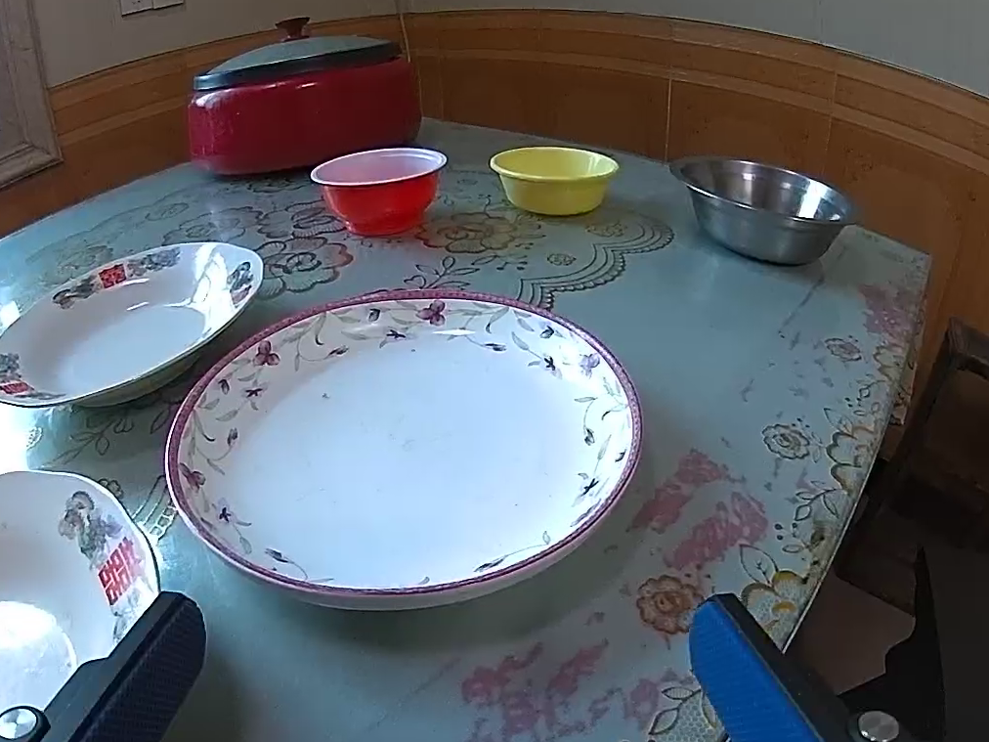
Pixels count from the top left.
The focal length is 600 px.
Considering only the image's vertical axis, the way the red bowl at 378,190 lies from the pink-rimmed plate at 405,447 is up.
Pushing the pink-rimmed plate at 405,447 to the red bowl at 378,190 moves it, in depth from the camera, farther
